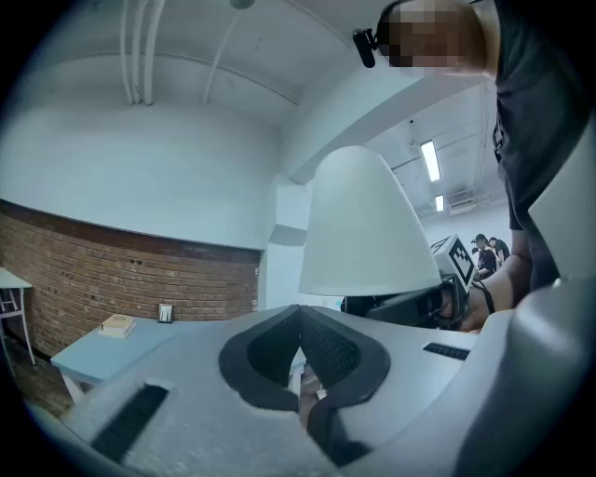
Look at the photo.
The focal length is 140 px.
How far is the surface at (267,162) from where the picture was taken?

1.57 m

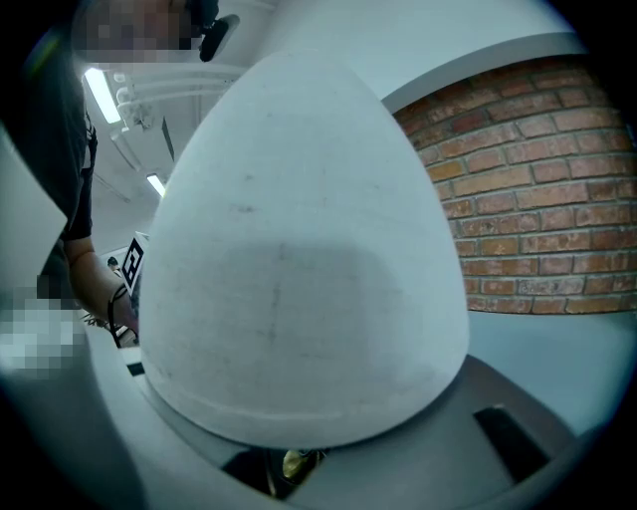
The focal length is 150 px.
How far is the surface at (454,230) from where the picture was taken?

0.36 m

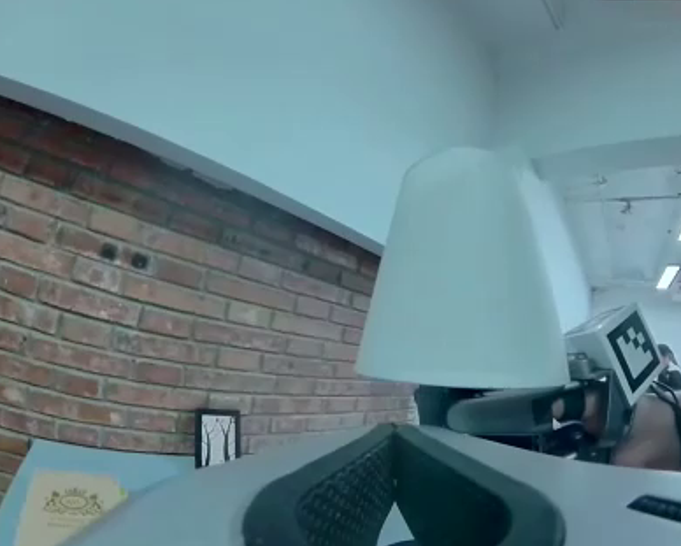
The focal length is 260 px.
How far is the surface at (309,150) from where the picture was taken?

0.65 m

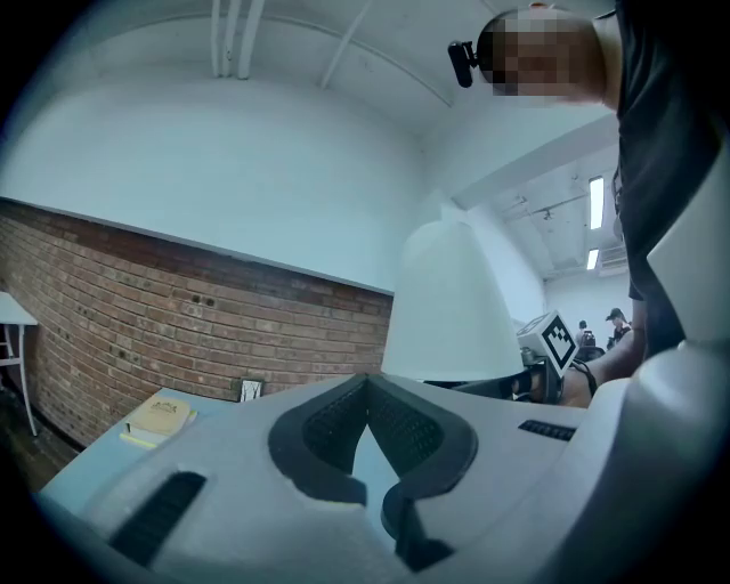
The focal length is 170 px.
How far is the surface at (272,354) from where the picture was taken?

0.74 m

